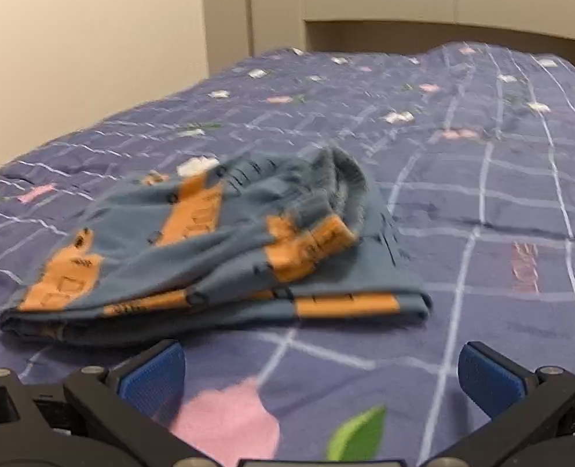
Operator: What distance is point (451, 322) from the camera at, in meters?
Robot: 0.186 m
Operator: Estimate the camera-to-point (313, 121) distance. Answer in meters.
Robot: 0.573 m
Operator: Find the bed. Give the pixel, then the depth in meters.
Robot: (519, 198), 0.296 m
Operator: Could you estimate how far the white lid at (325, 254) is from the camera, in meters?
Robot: I can't find the white lid in this picture.
